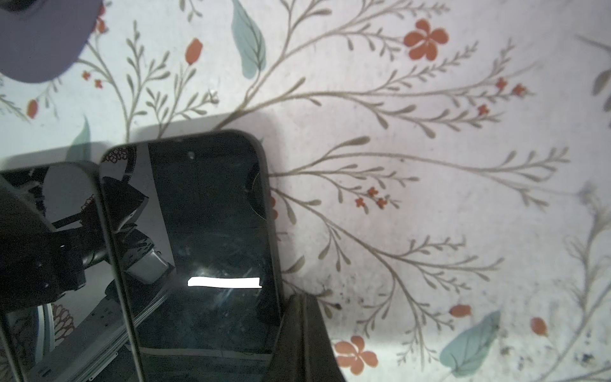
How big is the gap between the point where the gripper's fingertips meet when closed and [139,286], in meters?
0.072

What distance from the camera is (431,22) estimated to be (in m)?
0.079

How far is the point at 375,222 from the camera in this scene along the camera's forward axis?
3.54 inches

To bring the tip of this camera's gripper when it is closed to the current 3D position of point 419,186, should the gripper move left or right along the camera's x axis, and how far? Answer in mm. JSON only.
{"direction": "right", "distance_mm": 48}

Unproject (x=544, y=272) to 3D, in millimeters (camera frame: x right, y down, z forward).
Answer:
(96, 32, 85)

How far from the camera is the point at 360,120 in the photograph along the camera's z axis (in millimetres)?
86

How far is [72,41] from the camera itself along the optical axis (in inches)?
3.69

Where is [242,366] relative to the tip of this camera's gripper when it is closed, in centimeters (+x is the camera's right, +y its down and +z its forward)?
(-2.6, 2.5, 0.0)

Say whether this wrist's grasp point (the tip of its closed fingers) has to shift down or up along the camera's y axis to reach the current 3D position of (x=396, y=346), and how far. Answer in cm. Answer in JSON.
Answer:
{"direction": "down", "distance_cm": 1.7}

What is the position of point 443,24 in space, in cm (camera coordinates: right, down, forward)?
(5.2, -5.6, 7.9)

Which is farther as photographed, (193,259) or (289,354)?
(193,259)

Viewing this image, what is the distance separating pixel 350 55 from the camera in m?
0.083

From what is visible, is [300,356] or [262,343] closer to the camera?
[300,356]

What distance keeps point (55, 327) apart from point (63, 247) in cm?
4.0

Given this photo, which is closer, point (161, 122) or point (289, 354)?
point (289, 354)

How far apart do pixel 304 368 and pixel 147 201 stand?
3.27 inches

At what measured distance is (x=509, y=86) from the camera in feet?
0.259

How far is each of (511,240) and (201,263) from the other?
0.126 metres

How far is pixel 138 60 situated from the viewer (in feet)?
0.303

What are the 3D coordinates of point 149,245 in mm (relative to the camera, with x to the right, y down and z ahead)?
(-66, 24, 92)

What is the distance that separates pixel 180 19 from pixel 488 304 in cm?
17.0

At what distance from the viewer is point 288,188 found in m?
0.092

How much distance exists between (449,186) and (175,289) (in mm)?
122

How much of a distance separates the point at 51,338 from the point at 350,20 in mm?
192

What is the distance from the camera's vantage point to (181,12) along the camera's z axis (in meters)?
0.088
